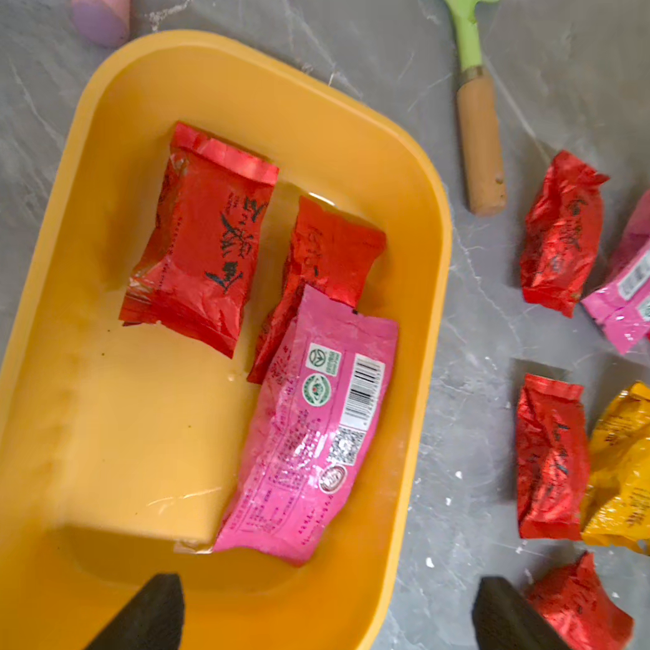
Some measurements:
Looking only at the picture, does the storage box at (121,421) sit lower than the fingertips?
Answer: no
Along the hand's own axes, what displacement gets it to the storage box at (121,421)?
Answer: 10.0 cm left / 3.1 cm down / 11.3 cm forward
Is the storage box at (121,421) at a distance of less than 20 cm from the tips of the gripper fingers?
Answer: yes
